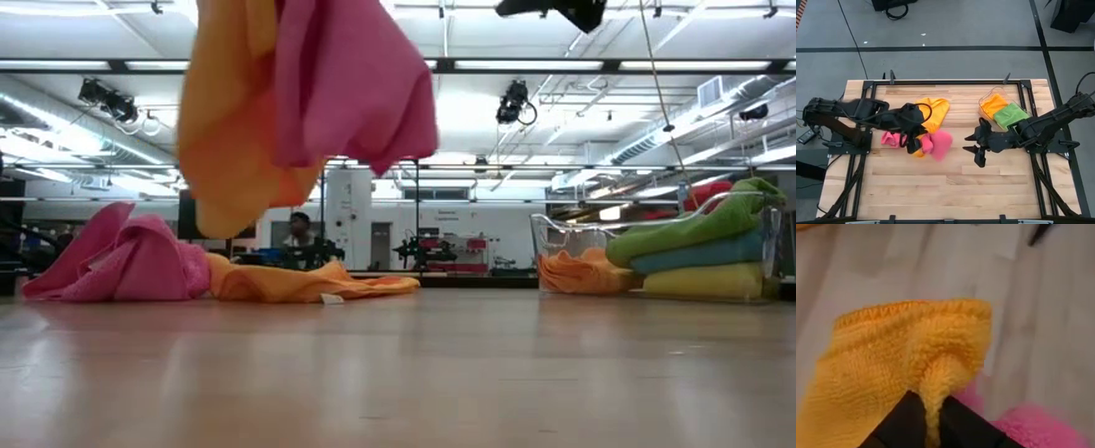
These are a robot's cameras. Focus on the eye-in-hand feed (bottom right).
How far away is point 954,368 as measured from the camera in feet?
0.352

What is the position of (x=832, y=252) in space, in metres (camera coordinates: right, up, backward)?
(-0.157, 0.115, -0.477)

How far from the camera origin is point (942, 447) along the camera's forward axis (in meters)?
0.089

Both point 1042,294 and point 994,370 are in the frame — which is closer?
point 994,370

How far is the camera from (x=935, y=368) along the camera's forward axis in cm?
10.7

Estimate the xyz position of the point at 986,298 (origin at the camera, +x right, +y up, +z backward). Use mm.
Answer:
(56, 52, -508)

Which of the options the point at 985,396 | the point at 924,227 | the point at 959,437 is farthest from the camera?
the point at 924,227

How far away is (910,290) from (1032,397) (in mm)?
212

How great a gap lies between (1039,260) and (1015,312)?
105 mm

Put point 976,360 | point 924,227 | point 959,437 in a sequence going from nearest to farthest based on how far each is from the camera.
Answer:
1. point 959,437
2. point 976,360
3. point 924,227

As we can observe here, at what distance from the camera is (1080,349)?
1.680ft

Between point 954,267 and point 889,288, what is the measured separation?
103 millimetres

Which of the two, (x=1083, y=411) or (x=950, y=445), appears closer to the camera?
(x=950, y=445)

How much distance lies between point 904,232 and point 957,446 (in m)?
0.483

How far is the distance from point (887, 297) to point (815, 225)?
153 mm

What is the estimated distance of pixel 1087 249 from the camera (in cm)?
59.4

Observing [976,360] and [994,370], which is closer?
[976,360]

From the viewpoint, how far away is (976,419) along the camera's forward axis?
0.085 m

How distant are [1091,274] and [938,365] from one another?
1.730ft

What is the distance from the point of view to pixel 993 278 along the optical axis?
52.5 cm

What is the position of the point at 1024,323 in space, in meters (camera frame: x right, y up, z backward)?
(0.108, 0.017, -0.507)

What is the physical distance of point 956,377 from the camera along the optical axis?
0.105 metres

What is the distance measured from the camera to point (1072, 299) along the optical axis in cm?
54.5
